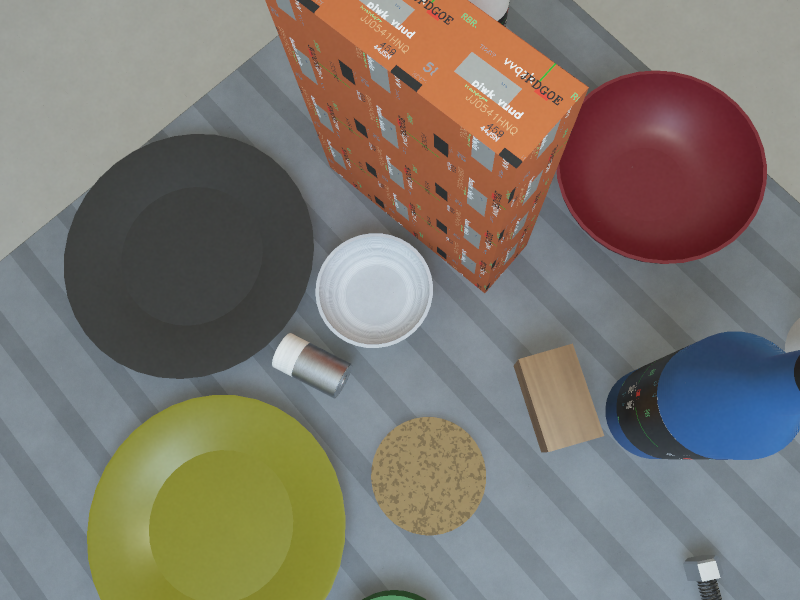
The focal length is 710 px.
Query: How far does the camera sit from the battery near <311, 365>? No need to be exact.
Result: 594 mm
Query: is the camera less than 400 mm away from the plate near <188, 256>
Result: No
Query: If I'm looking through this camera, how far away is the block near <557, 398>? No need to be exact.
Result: 566 mm
